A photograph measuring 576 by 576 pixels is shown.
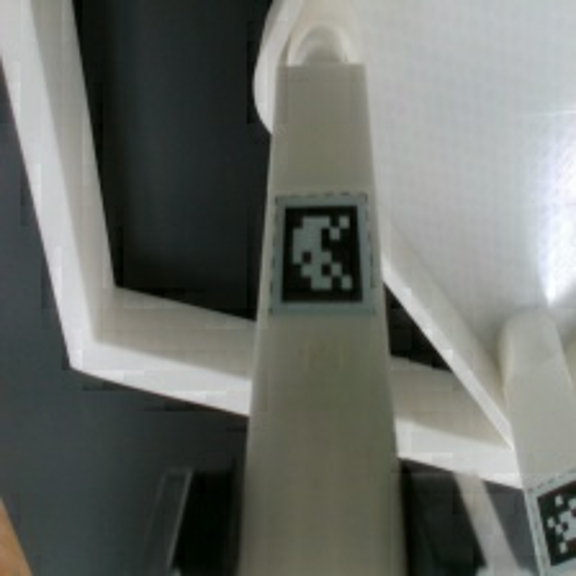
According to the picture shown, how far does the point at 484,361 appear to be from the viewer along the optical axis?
250 mm

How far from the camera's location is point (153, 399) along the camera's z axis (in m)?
0.318

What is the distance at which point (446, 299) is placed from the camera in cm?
24.2

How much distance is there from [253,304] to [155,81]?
0.098 metres

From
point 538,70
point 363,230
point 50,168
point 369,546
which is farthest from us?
point 50,168

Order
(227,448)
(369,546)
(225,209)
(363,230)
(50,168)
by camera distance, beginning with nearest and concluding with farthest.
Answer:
(369,546) < (363,230) < (50,168) < (225,209) < (227,448)

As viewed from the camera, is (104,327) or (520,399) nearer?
(520,399)

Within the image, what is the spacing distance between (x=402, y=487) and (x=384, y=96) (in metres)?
0.148

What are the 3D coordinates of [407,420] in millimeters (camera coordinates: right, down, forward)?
(72, 48, 253)

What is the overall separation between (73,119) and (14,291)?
122mm

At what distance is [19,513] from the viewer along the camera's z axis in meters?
0.413

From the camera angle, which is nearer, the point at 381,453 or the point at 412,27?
the point at 381,453

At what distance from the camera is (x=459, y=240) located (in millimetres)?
227

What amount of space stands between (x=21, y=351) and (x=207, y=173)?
7.43 inches

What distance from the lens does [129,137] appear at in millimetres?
232

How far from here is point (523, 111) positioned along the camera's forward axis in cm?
19.7

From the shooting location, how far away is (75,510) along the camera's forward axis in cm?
39.7

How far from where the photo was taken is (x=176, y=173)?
0.777 feet

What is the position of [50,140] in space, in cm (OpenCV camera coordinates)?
(-12.1, -4.0, 20.3)

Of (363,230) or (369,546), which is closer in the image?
(369,546)

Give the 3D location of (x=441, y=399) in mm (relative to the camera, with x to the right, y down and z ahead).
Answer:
(94, 41, 257)

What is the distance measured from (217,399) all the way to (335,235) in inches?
7.23

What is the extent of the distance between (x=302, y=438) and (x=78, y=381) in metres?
0.298
